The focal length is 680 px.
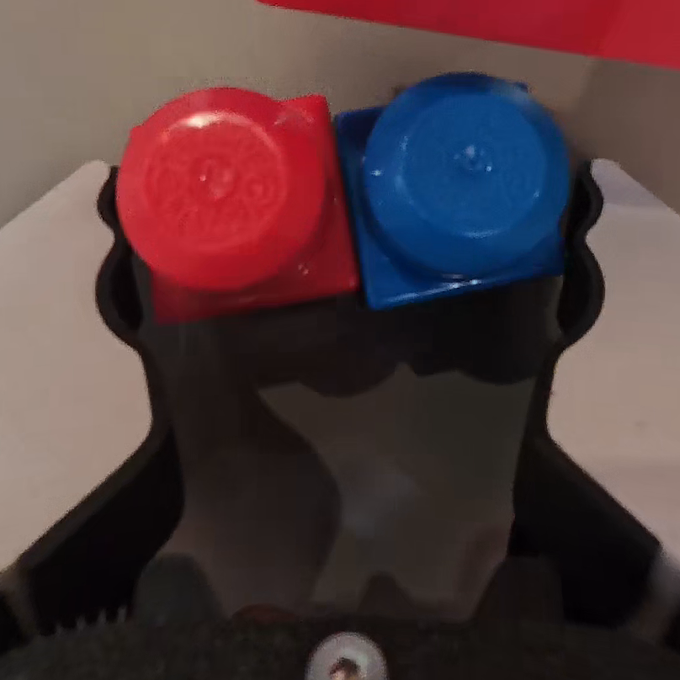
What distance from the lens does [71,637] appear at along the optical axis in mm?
57

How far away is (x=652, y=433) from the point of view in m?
0.074

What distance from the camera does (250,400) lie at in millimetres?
142

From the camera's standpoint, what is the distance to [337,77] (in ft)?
0.452

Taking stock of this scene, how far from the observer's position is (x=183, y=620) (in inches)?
2.42

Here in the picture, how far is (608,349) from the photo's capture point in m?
0.083

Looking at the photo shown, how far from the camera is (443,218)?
0.086 metres

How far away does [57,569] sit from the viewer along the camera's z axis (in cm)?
6.9

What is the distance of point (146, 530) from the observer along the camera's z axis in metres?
0.078
